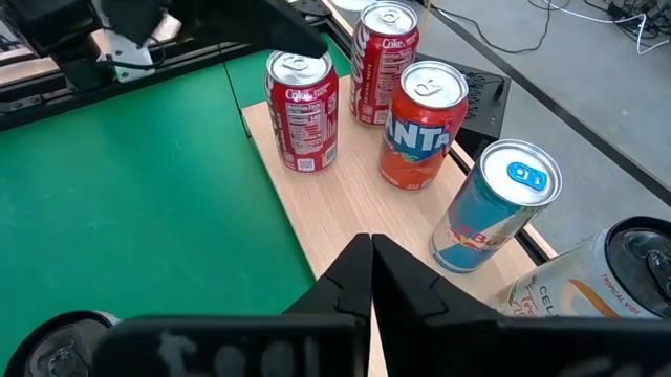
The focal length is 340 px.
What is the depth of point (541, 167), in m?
0.218
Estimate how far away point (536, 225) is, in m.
1.298
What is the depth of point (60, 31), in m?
0.413
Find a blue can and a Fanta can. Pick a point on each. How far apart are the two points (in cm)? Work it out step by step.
Blue can: pixel (498, 204), depth ≈ 21.0 cm
Fanta can: pixel (421, 125), depth ≈ 26.9 cm
Difference in the image plane ≈ 6.9 cm
Depth difference = 26.9 - 21.0 = 5.9 cm
Distance = sqrt(difference in the image plane^2 + depth difference^2) = sqrt(6.9^2 + 5.9^2) = 9.1 cm
